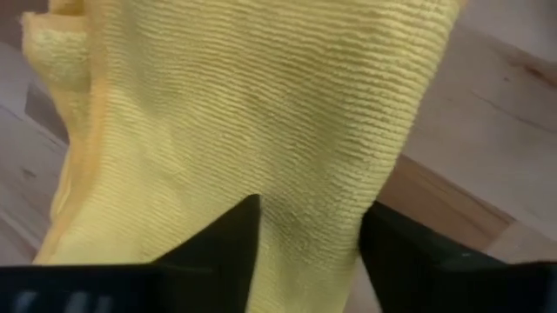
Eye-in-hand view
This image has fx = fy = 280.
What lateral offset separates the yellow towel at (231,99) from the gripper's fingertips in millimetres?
left 30 mm

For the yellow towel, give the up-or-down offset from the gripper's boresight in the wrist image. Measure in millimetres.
up 39 mm

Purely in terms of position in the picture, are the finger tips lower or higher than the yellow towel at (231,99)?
lower

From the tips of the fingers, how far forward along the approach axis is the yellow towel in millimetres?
9 mm

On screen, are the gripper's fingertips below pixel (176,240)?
no

